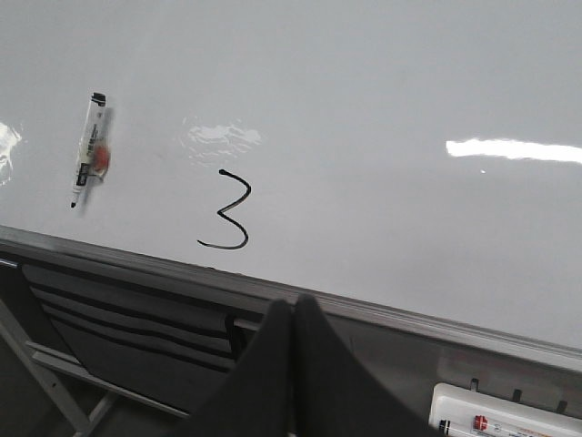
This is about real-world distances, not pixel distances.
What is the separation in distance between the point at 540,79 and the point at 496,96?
0.102 feet

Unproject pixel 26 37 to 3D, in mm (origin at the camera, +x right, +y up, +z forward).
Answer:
(-328, 209, 550)

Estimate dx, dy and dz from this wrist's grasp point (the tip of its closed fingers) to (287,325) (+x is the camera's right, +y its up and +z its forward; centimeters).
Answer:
(-0.2, 0.7, -2.1)

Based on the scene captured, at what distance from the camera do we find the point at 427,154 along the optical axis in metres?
0.371

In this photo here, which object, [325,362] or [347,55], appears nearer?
[325,362]

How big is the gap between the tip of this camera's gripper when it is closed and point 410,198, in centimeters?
28.4

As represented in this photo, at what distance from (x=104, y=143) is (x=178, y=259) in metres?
0.161

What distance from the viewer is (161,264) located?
19.56 inches

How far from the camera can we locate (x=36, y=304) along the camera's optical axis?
785mm

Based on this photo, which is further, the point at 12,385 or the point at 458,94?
the point at 12,385

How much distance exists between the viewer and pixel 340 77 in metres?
0.394

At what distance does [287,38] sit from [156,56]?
6.04 inches

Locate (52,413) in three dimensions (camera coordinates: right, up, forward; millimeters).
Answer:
(-638, -538, 1180)

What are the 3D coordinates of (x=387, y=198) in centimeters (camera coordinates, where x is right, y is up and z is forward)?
(8.1, 0.9, 38.9)

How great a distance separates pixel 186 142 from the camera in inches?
18.44

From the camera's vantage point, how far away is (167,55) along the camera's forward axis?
1.538 ft

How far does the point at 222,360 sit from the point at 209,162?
304mm

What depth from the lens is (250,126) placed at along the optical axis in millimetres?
436

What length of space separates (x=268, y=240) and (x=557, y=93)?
0.272 metres

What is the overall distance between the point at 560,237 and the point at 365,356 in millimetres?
247

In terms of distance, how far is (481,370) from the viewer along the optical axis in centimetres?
44.8

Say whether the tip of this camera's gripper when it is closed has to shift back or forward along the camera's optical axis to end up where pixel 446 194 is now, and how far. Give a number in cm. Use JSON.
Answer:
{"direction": "forward", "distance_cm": 25.2}

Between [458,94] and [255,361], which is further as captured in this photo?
[458,94]

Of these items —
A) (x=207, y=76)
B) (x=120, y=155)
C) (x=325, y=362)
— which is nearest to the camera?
(x=325, y=362)

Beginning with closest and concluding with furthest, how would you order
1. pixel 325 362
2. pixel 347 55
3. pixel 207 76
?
pixel 325 362 < pixel 347 55 < pixel 207 76

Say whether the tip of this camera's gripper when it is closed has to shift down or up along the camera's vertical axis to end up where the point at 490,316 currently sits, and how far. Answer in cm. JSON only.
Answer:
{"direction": "down", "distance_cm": 5.6}

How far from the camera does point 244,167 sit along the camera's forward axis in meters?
0.443
